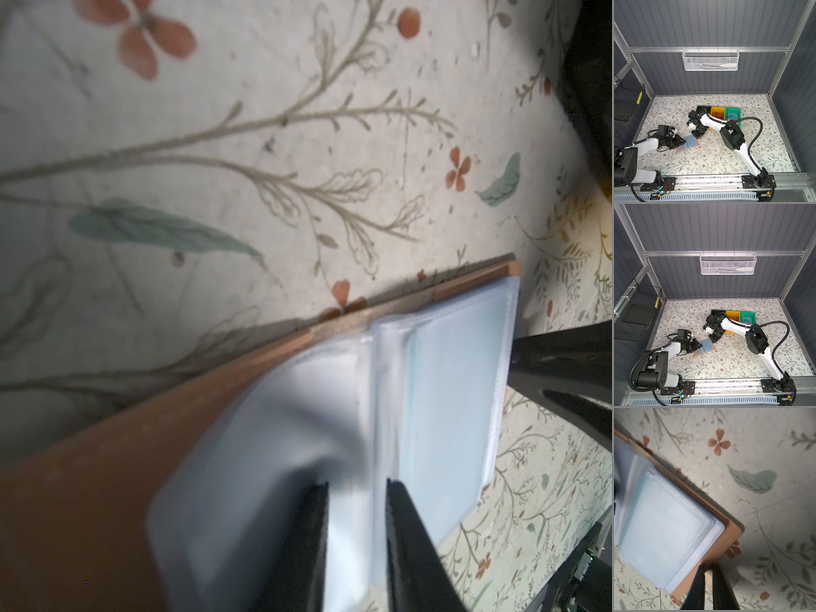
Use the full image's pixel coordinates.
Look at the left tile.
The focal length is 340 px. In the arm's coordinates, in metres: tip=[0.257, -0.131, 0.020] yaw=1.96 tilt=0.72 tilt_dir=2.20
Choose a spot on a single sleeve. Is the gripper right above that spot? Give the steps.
Single sleeve: pixel (288, 414)
Spot straight below the gripper: (345, 492)
Error right in the image ~ -0.017 m
Error up in the image ~ 0.031 m
Image right, in the arm's axes = (cos(yaw), sin(yaw)) = (cos(1.96), sin(1.96)) = (-0.379, 0.925)
Image up, in the arm's axes = (-sin(yaw), cos(yaw)) = (-0.925, -0.379)
Move = error right * image right + error up * image up = -0.017 * (-0.379, 0.925) + 0.031 * (-0.925, -0.379) = (-0.022, -0.027) m
New position = tip + move = (0.257, -0.131) + (-0.022, -0.027) = (0.235, -0.158) m
Length of the move = sqrt((-0.022)**2 + (-0.027)**2) = 0.035 m
Lined up (within 0.02 m)? 0.035 >= 0.02, so no
